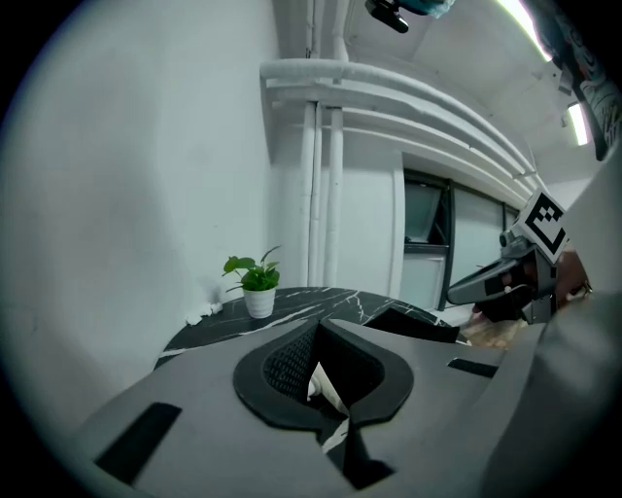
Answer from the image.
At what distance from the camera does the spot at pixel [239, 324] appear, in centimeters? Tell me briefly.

That's 37.3 centimetres.

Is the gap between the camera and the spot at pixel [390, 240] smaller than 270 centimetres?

Yes

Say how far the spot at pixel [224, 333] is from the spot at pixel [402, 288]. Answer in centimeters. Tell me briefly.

Close to 167.4 centimetres.

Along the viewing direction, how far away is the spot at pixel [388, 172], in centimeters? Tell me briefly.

Close to 104.7 centimetres.

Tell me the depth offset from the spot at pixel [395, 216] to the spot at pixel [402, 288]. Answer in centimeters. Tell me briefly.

Roughly 37.0 centimetres farther from the camera.

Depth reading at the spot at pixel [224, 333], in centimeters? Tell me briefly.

The depth is 32.1 centimetres.

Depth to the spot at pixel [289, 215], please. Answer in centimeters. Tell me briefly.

I'd say 106.2 centimetres.

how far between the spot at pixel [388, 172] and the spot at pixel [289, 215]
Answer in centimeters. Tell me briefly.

~87.5 centimetres

